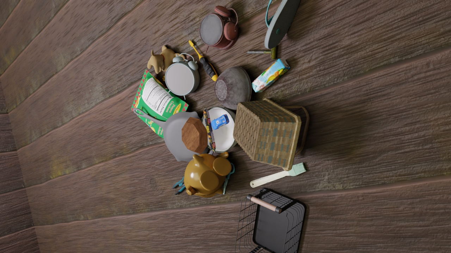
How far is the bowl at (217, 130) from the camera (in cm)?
108.6
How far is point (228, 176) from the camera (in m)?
1.137
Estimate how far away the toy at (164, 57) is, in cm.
121.3
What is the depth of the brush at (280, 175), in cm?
101.8
